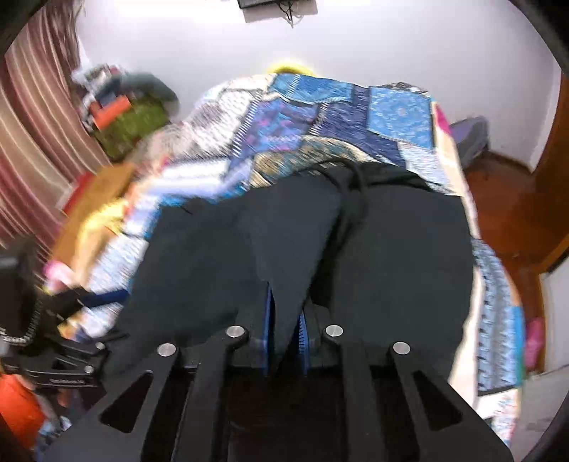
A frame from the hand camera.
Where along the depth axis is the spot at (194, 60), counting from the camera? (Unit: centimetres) 102.6 centimeters
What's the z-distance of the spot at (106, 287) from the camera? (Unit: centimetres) 33.9 centimeters
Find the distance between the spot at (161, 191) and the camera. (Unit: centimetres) 47.4 centimeters
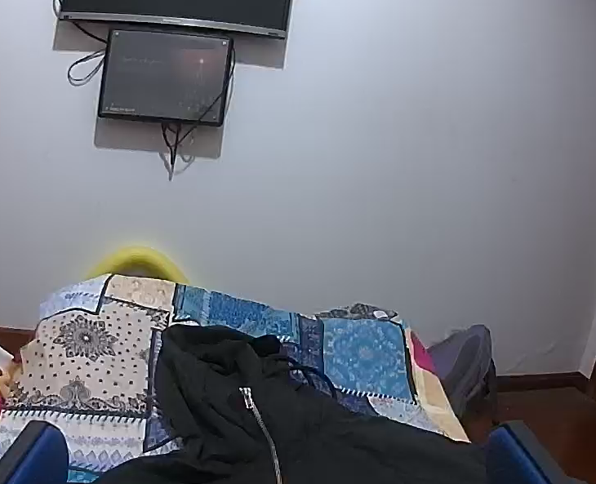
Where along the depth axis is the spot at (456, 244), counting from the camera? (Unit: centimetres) 187.7 centimeters
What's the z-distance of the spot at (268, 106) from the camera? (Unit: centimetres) 159.9 centimeters
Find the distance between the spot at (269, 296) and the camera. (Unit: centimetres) 174.2 centimeters
